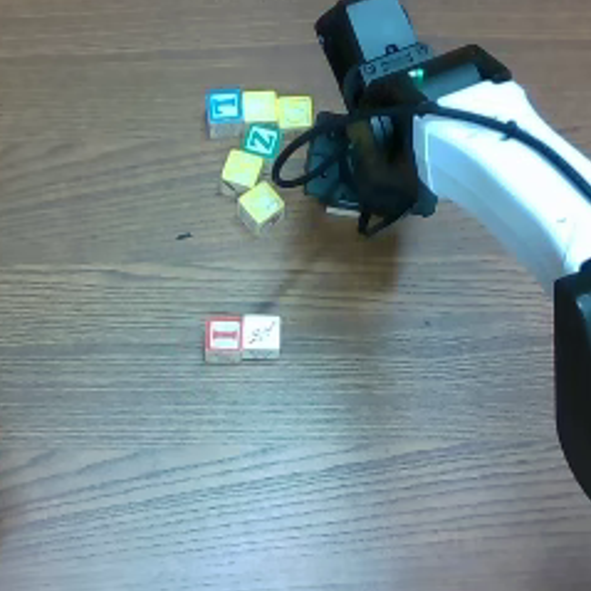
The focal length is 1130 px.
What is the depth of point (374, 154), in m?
0.700
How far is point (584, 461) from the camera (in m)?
0.556
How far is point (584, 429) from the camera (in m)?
0.542
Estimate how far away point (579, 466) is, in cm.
56.4
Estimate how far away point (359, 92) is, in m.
0.776
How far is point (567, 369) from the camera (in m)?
0.538
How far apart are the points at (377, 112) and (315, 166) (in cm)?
17.0
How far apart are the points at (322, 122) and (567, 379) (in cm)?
37.1
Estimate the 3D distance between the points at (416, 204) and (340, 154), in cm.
7.0
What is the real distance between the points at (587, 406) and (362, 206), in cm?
35.6
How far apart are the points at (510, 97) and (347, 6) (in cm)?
14.7
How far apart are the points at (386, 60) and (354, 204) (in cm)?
14.8
